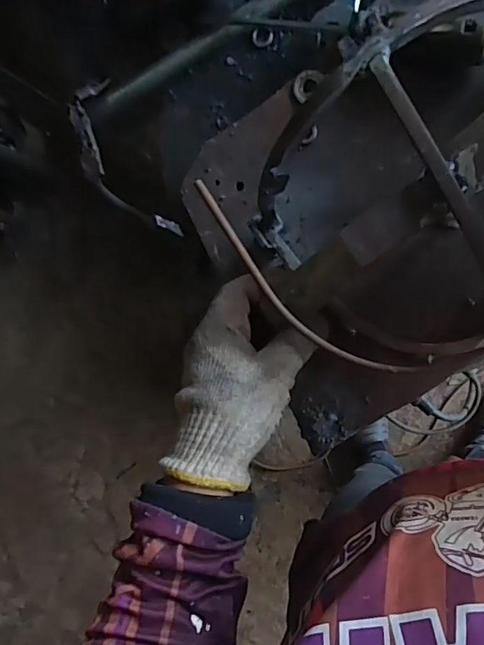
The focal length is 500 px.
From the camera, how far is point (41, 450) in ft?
4.778

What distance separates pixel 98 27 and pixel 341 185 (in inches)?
12.75

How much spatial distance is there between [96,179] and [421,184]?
1.082ft

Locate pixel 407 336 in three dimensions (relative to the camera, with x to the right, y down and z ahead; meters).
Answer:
(0.133, 0.012, 0.383)

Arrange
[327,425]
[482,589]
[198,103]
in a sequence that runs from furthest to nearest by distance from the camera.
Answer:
[198,103]
[327,425]
[482,589]

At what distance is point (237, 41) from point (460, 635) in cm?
49.8

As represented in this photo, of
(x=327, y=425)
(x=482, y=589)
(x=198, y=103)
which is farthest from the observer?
(x=198, y=103)

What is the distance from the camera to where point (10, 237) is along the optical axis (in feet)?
5.290

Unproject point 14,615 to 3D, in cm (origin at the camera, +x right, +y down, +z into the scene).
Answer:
(-65.2, 87.8, 154.1)

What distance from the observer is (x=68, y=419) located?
4.809ft

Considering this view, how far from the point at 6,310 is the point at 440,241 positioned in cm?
143.5

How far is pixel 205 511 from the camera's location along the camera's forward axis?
30.9 cm

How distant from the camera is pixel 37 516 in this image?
1.606 meters

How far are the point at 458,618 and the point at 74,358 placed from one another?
142.0cm

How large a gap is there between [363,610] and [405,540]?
4.2cm

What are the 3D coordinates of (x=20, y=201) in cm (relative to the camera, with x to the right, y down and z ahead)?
(-56.4, -30.4, 156.6)

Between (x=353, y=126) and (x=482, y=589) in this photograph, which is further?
(x=353, y=126)

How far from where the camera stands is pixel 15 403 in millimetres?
1476

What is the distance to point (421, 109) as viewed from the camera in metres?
0.402

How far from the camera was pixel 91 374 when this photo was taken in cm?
150.5

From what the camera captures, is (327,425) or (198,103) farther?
(198,103)

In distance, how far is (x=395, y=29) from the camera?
293 millimetres
